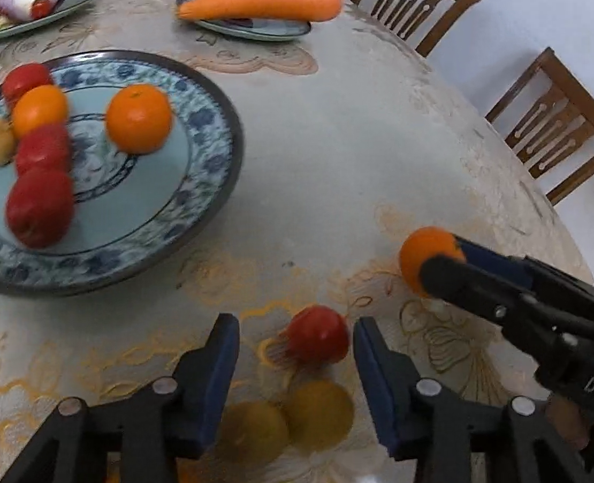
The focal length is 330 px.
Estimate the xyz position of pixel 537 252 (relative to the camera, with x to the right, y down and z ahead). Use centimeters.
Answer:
(22.9, 1.1, 25.1)

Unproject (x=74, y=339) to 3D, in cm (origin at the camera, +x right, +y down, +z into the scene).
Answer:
(-8.6, 3.8, 10.2)

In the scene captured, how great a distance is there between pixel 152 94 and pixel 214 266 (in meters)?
0.088

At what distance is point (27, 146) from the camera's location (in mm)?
101

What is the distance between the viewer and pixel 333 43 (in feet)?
1.088

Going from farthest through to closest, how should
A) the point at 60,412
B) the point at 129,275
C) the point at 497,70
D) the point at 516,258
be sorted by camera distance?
1. the point at 497,70
2. the point at 516,258
3. the point at 129,275
4. the point at 60,412

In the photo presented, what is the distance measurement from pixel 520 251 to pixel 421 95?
0.690 ft

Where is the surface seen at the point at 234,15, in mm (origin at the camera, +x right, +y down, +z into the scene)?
(-56, -203, 241)

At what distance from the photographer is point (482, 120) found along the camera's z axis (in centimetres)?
37.9

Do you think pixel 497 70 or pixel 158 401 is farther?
pixel 497 70

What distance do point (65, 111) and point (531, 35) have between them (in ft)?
4.087

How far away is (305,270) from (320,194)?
0.052 metres

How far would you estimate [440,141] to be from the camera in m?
0.284

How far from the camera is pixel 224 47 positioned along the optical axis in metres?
0.248

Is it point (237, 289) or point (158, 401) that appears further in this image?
point (237, 289)

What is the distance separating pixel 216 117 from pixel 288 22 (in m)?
0.224

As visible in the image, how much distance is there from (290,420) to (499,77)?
1233 millimetres

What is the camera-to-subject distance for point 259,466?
0.102 m

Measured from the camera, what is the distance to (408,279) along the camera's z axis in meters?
0.140

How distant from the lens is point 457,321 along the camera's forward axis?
0.173 m

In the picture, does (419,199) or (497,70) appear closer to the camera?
(419,199)

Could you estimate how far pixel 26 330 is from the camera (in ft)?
0.309

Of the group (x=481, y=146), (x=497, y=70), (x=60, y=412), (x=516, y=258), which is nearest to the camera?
(x=60, y=412)
